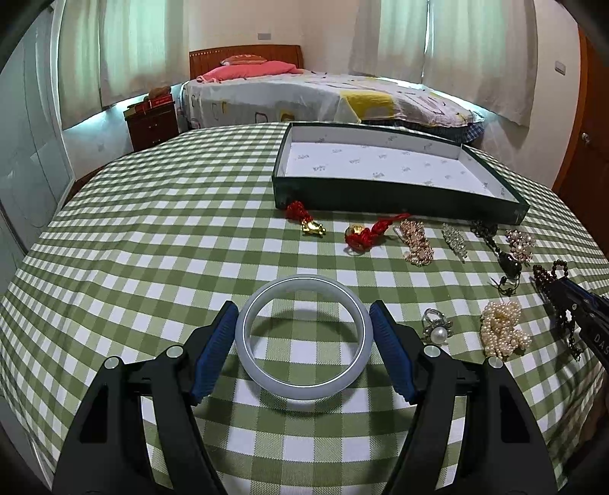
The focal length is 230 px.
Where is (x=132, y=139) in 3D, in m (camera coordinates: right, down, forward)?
(-1.419, -0.875, 1.388)

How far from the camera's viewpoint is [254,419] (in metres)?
0.09

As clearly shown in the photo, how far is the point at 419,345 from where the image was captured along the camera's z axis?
0.243 ft

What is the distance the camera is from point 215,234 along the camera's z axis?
0.19 metres

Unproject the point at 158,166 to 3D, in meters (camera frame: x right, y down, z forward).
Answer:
(-0.242, -0.130, 0.315)

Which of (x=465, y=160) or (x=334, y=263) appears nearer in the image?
(x=334, y=263)

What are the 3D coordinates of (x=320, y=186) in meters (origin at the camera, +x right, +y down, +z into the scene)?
(0.013, -0.051, 0.198)

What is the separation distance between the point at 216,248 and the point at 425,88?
1.94 metres

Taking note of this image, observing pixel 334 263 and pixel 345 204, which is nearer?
pixel 334 263

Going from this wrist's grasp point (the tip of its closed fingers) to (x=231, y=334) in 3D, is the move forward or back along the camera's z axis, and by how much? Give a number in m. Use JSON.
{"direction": "back", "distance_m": 0.029}

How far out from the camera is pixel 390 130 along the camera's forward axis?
13.36 inches

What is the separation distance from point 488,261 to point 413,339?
0.533ft

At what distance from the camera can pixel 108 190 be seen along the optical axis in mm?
271

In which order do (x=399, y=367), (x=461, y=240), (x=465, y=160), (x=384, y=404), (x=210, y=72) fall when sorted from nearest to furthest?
1. (x=399, y=367)
2. (x=384, y=404)
3. (x=461, y=240)
4. (x=465, y=160)
5. (x=210, y=72)

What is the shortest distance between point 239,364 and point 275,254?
86 millimetres

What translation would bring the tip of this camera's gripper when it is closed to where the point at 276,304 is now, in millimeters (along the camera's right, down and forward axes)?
(-18, 2, 14)

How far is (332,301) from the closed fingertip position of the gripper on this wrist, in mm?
24

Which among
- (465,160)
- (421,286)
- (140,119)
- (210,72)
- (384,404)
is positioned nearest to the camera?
(384,404)

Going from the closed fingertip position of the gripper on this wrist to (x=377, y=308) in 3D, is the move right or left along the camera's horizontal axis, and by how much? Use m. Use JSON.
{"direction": "right", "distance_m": 0.034}

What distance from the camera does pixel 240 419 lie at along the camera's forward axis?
0.09m

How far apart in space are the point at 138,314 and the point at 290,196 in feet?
0.52

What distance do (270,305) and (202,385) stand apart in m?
0.08

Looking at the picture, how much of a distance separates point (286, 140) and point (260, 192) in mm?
98

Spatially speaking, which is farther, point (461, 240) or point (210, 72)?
point (210, 72)

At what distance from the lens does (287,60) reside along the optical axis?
6.831 ft

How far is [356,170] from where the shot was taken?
28.2 centimetres

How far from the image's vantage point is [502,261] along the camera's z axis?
164 millimetres
